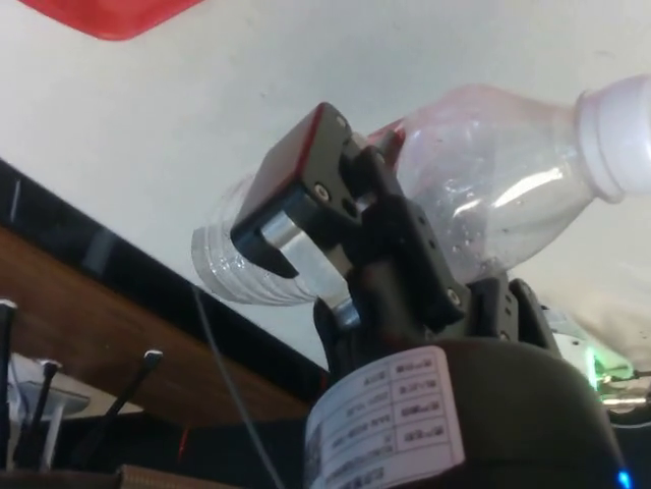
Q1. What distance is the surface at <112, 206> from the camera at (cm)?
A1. 66.5

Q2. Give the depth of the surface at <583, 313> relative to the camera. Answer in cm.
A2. 75.2

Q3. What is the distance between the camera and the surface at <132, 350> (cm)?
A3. 112.3

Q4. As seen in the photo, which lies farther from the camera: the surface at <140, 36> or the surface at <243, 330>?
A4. surface at <243, 330>

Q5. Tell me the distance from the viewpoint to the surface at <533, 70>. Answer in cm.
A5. 45.8

